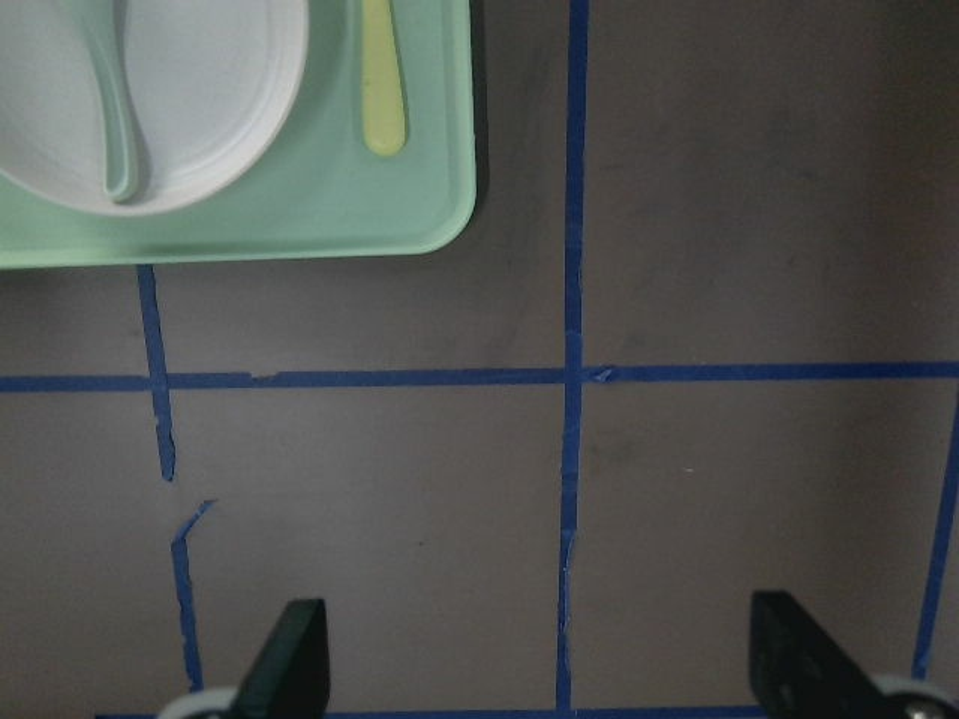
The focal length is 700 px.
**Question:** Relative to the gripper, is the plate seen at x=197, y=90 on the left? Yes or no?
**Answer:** yes

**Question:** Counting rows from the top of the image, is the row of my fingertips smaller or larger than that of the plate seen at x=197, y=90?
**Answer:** The row number is larger for the fingertips.

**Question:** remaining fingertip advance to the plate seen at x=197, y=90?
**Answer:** About 0.225 m, forward only.

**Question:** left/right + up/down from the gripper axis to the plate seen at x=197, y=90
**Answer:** The gripper should go 0.165 m to the left and 0.179 m up.

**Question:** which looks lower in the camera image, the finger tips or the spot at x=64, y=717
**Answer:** In the camera image, the spot at x=64, y=717 appears lower than the finger tips.

